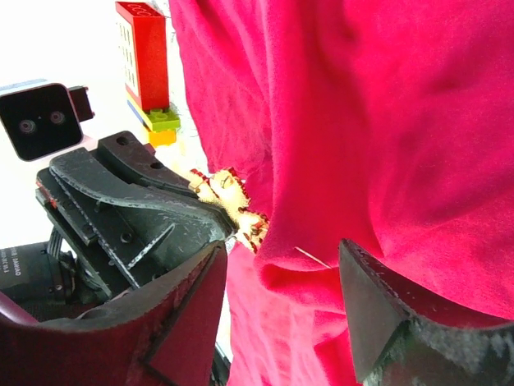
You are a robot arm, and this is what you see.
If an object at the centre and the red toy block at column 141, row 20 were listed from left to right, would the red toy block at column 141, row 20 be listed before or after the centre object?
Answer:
before
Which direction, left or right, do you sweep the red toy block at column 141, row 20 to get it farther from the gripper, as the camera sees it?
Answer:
left
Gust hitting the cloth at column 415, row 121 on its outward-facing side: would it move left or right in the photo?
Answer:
left
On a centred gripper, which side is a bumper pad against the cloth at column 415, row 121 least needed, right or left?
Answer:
left
